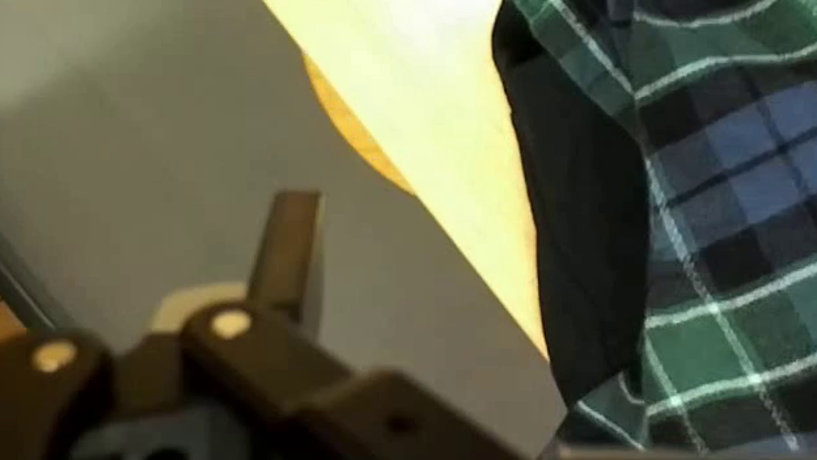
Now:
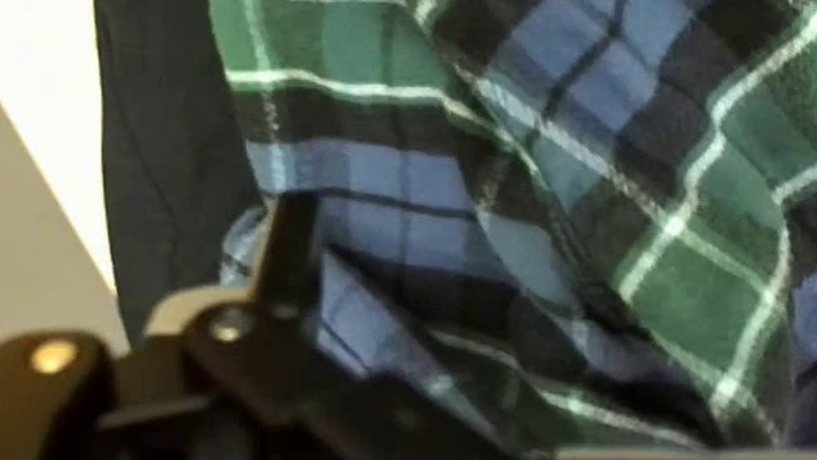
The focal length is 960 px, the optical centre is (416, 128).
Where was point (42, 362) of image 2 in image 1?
on the gripper
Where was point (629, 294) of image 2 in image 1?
out of view
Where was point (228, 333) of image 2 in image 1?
on the gripper
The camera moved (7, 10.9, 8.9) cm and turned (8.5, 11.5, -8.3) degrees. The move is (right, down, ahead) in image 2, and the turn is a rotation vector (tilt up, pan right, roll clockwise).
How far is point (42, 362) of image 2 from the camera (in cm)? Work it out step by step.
In image 1: it moves with the camera, so can't triangulate
Estimated depth ≈ 10.3 cm
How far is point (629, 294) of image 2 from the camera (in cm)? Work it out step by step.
In image 1: out of view, so can't triangulate
Estimated depth ≈ 20.8 cm
